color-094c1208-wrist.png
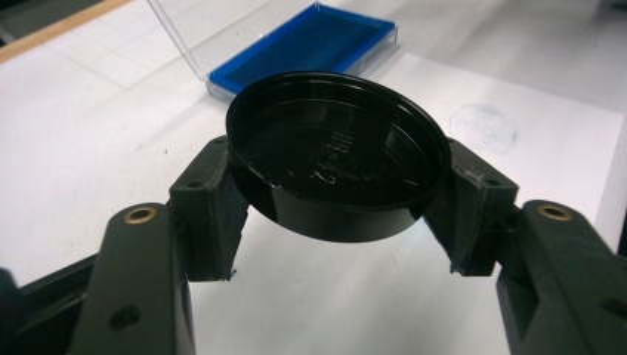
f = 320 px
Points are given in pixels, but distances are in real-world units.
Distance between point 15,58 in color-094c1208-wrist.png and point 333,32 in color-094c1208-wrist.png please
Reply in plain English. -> 32.5 centimetres
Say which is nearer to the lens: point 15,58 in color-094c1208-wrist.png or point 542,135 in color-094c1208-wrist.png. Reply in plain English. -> That would be point 542,135 in color-094c1208-wrist.png.
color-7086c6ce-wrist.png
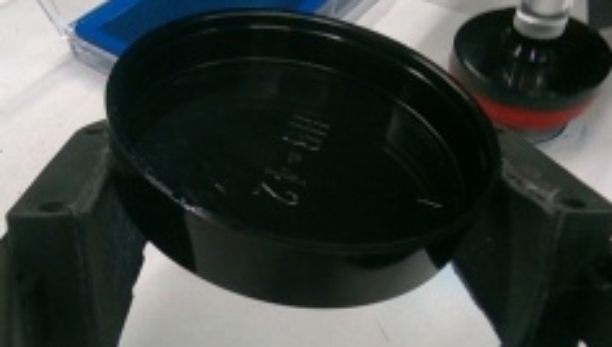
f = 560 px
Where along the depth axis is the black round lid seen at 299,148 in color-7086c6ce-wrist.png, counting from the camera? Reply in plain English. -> Depth: 9.9 centimetres.
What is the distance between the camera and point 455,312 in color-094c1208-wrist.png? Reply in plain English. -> 13.8 centimetres or so.
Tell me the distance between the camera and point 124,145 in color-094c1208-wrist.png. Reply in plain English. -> 22.6 centimetres.
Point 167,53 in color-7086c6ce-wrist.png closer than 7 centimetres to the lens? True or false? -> false
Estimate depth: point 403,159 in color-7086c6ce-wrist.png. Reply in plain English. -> Somewhere near 10.0 centimetres.
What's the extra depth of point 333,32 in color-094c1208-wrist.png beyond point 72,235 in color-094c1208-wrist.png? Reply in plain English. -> 8.4 centimetres, approximately.
